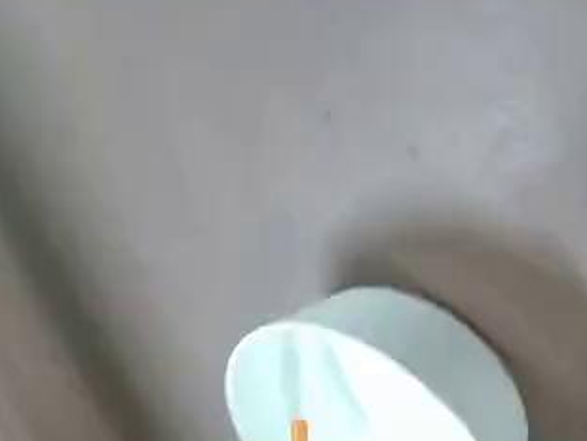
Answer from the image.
foreground pick, the bowl near (x=388, y=415) vs pixel (x=57, y=411): The bowl near (x=388, y=415)
camera proximity pixel (x=498, y=37) vs pixel (x=38, y=230): Pixel (x=498, y=37)
range delta pixel (x=284, y=293) minus pixel (x=323, y=390): 0.05 m
